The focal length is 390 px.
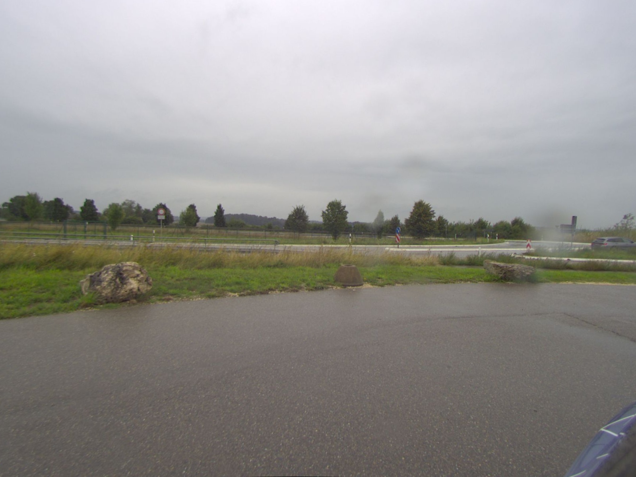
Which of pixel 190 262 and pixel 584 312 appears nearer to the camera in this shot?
pixel 584 312

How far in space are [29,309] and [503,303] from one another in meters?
7.80

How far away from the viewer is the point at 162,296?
266 inches

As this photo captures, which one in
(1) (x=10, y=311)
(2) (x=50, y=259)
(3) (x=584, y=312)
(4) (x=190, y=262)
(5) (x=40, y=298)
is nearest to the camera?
(1) (x=10, y=311)

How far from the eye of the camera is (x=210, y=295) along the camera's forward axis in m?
7.05

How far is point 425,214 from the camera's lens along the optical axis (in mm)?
54879

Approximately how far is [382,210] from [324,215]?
2637 centimetres

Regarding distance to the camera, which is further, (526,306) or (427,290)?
(427,290)

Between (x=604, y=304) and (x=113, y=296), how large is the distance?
28.9 feet

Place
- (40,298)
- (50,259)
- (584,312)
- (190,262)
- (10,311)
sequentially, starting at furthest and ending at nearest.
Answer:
(190,262) → (50,259) → (584,312) → (40,298) → (10,311)

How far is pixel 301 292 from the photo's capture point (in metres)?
7.91

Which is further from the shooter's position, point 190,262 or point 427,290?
point 190,262

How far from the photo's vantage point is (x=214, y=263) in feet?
32.4

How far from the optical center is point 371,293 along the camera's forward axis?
8.15m

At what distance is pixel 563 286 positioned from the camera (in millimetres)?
9731

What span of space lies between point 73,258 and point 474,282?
30.3ft

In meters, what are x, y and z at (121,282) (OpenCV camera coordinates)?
(-3.17, 0.69, 6.21)

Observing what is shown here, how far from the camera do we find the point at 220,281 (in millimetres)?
8100

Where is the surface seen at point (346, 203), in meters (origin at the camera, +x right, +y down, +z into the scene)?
(3.24, -3.88, 45.37)

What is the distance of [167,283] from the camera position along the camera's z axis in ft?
24.9

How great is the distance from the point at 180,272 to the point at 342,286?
3586 mm

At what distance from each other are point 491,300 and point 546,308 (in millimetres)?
907

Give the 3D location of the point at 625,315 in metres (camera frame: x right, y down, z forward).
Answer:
(5.14, 1.24, 6.93)
